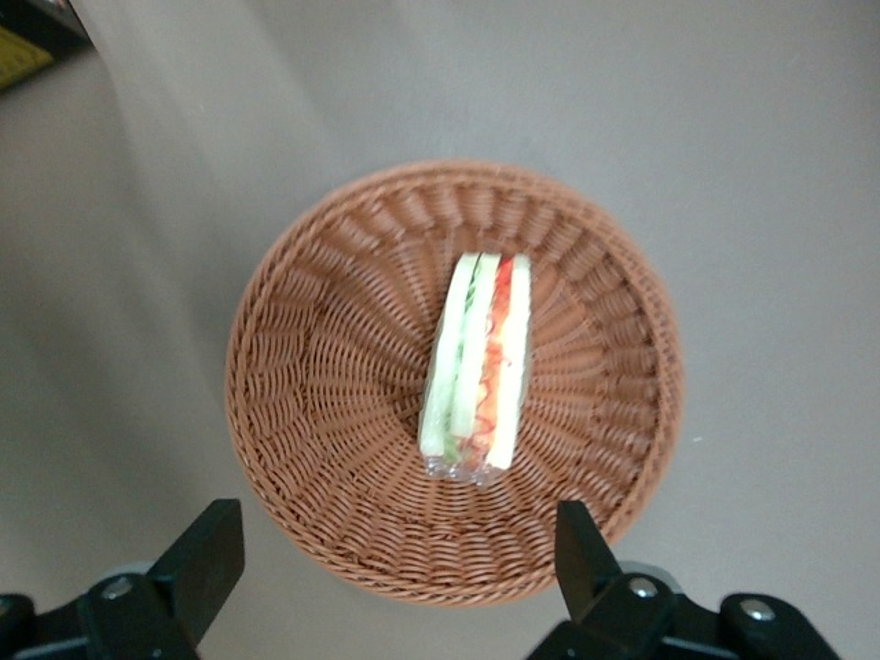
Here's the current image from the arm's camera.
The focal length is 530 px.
The basket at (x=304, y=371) is on the left or the right of the end effector?
A: left
B: right
=> A
Looking at this wrist-camera photo, should the end effector go up or down to be pointed right at the sandwich?
A: down
B: up
=> B
Does reaching the sandwich mean moving the hand left or right?
A: left
B: right
=> B
Approach-axis distance from fingertips to the basket, please.
A: 0.110 m
B: 0.223 m
=> B
If we only count the gripper's forward direction, how far is the sandwich from the fingertips?
A: 0.141 m
B: 0.071 m
=> A
